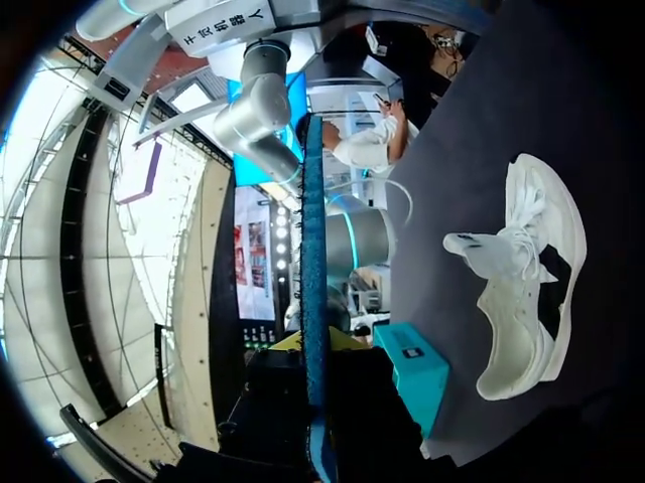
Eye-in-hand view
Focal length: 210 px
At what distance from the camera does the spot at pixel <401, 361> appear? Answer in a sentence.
From where the picture was taken, the spot at pixel <401, 361> is about 0.47 m away.

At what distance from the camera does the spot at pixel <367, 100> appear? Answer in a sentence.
From where the picture was taken, the spot at pixel <367, 100> is about 1.99 m away.

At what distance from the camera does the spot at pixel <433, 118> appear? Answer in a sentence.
From where the picture was taken, the spot at pixel <433, 118> is about 0.42 m away.

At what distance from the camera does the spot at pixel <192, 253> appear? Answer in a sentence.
From where the picture was taken, the spot at pixel <192, 253> is about 5.04 m away.

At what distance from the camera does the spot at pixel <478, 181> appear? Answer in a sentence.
From where the picture was taken, the spot at pixel <478, 181> is about 0.31 m away.

